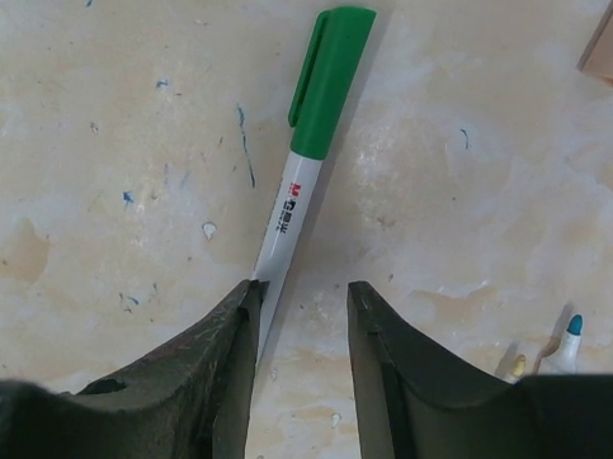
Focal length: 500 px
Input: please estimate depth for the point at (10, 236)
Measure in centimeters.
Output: 15.2cm
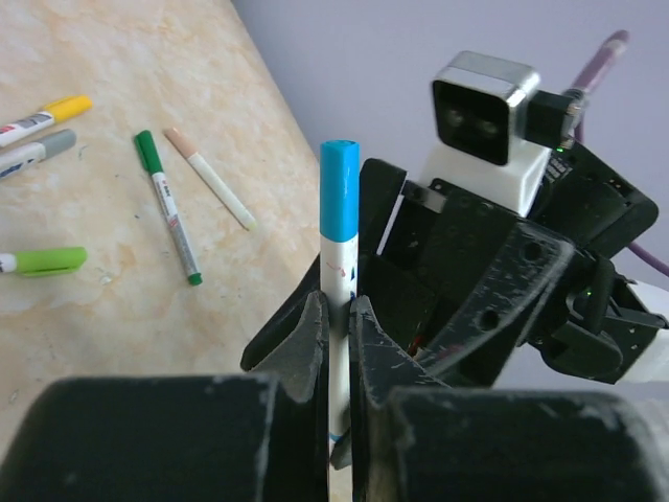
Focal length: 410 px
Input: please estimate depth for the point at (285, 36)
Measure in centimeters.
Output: 70.9cm
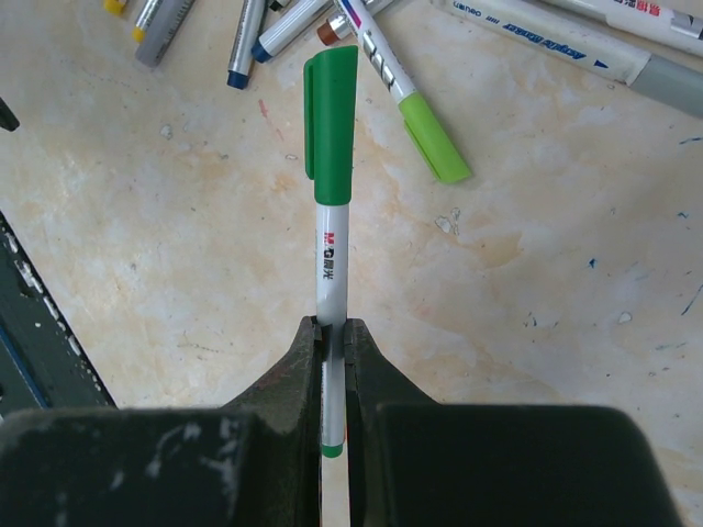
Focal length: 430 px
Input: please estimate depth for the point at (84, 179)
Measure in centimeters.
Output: 28.3cm
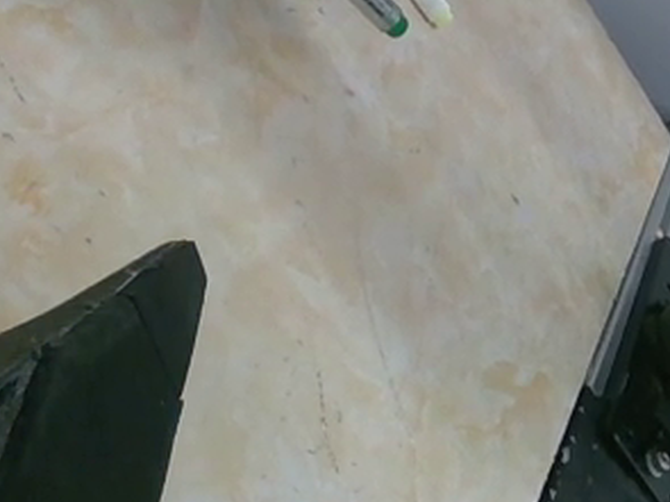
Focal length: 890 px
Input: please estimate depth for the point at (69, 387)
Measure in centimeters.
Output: 10.6cm
